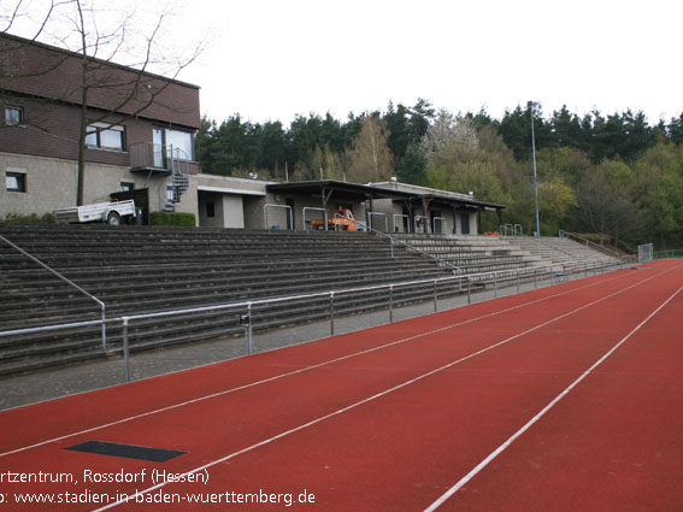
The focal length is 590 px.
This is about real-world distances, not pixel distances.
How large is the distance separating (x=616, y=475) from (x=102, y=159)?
24.4m

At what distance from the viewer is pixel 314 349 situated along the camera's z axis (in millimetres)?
12075

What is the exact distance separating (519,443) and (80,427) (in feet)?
15.8

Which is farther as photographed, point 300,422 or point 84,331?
point 84,331

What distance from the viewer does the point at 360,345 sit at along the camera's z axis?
12.5 metres

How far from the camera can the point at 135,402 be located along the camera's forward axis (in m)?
7.92

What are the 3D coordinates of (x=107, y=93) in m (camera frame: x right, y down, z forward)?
(-9.87, -6.87, 25.08)

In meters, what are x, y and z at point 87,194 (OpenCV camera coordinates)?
(-10.32, -2.49, 24.10)

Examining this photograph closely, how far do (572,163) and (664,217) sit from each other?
43.2 feet

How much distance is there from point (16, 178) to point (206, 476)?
20702 mm

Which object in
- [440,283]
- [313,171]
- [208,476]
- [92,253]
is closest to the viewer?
[208,476]

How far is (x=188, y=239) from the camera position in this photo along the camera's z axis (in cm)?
1948

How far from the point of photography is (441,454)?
17.1 ft

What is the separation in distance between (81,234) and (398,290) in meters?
10.9

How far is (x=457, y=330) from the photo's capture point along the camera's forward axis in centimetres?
1420

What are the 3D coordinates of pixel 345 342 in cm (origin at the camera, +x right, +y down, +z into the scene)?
(8, 189, 1290)

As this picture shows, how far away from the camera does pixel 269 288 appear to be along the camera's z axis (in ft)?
58.7

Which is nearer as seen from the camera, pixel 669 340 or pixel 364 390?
pixel 364 390

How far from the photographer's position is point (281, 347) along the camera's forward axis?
41.5 ft

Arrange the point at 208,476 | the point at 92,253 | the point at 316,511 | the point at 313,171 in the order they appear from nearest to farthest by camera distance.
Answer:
the point at 316,511 < the point at 208,476 < the point at 92,253 < the point at 313,171

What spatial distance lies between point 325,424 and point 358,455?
1.20 metres

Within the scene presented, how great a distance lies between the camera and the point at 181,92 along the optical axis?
28987mm

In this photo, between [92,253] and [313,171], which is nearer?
[92,253]
